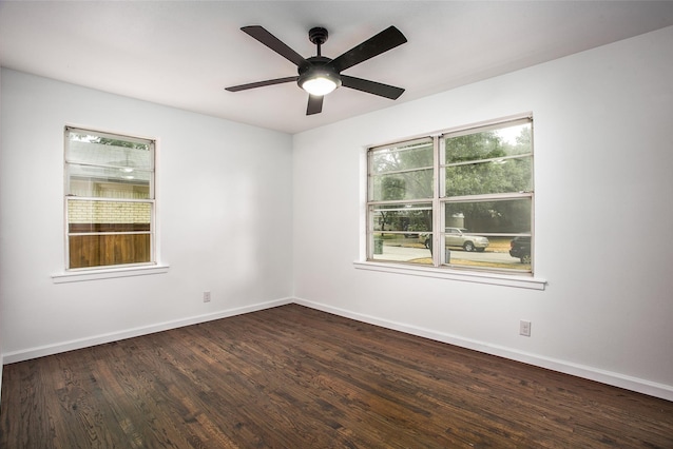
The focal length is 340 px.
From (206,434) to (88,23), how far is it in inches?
110

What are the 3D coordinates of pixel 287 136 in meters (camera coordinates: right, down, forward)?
(-0.75, -1.35, 5.22)

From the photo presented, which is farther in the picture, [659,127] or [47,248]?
[47,248]

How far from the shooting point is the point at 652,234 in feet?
8.12

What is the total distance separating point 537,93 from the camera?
2979mm

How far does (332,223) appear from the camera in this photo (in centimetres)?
471

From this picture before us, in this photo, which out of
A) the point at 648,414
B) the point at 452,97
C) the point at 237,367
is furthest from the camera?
the point at 452,97

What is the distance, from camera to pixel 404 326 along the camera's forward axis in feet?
12.8

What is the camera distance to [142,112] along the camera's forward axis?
3.78 m

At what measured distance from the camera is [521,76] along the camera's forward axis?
3.06 m

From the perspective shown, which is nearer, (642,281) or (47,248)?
(642,281)

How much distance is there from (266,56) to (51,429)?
2949 mm

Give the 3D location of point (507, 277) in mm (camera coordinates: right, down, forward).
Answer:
(1577, 491, 3142)

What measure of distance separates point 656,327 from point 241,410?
300 centimetres

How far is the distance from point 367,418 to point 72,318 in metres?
3.03

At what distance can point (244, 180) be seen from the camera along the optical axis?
470 cm

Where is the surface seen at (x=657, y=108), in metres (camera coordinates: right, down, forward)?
(2.31, -0.84, 2.46)

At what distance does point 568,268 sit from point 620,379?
886mm

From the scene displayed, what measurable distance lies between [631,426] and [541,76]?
2.67 metres

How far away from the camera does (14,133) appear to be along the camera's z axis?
3.02 meters

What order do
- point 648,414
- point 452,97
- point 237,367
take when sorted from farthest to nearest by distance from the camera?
1. point 452,97
2. point 237,367
3. point 648,414

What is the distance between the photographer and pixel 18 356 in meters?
3.04

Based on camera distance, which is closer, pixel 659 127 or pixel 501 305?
pixel 659 127
